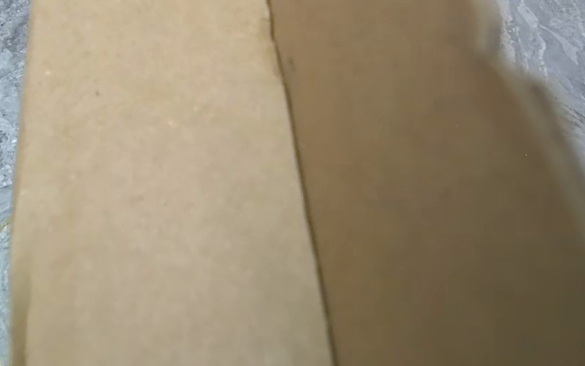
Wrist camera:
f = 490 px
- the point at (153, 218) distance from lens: 7.2 cm.
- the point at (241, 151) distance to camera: 7.9 cm.
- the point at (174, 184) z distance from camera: 7.4 cm.
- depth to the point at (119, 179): 7.3 cm.
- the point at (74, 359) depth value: 6.5 cm.
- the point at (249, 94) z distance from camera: 8.3 cm.
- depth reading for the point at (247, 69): 8.4 cm.
